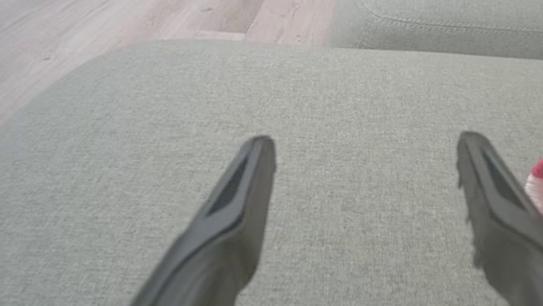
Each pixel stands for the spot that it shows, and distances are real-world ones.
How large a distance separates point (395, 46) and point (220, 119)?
32.0 centimetres

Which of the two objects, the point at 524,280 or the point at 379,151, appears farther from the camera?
the point at 379,151

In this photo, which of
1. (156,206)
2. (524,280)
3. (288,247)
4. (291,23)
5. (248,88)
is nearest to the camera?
(524,280)

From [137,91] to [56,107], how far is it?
5.7 cm

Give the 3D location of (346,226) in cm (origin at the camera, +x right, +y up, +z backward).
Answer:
(3.8, -3.8, -24.1)

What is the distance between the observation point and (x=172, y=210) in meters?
0.265

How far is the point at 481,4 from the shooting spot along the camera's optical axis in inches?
21.81

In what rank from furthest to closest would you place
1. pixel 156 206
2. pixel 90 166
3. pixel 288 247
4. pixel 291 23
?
pixel 291 23 → pixel 90 166 → pixel 156 206 → pixel 288 247

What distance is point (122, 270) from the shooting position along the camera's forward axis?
9.39 inches

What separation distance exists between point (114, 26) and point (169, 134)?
112.9cm

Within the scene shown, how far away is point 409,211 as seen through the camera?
24.5cm

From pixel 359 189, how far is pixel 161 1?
135.8 cm

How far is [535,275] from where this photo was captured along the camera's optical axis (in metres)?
0.066

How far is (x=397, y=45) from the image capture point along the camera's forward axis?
0.561m

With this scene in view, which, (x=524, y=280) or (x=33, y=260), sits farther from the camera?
(x=33, y=260)

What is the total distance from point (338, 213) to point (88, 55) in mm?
1099

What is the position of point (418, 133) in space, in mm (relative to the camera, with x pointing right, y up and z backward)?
(96, 12, -297)

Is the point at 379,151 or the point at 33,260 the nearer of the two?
the point at 33,260

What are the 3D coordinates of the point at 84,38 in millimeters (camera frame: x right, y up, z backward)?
(-474, 297, -1285)

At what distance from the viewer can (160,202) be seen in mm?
271

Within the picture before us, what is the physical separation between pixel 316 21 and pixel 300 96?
41.81 inches

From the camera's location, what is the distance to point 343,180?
0.877 ft

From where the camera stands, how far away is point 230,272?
8.0 centimetres
